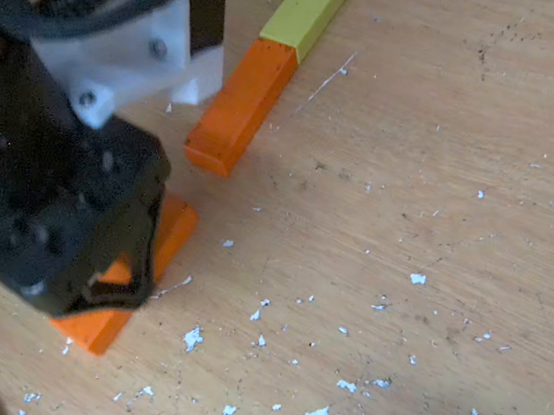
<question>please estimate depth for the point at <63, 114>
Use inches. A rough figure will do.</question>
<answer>roughly 6 in</answer>
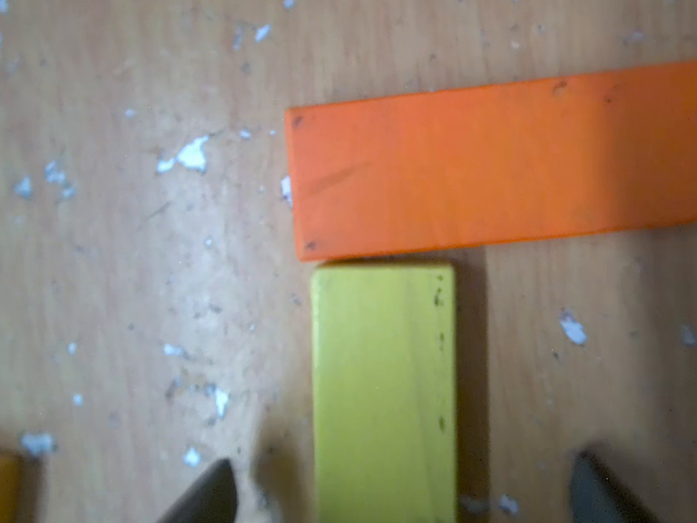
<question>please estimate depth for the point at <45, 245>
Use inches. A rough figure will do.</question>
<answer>roughly 4 in</answer>
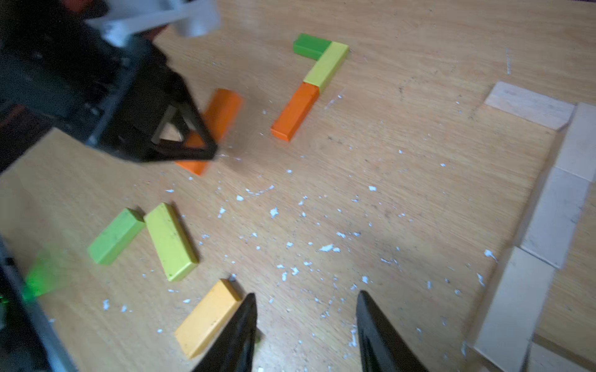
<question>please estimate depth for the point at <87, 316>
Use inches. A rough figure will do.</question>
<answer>roughly 9 in</answer>
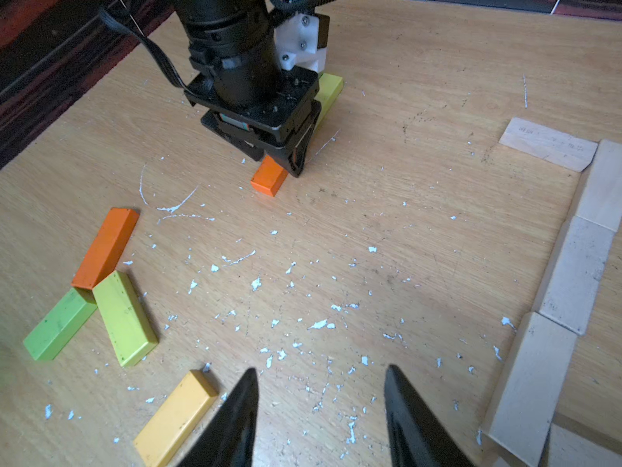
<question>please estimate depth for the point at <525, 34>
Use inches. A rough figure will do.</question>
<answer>roughly 13 in</answer>
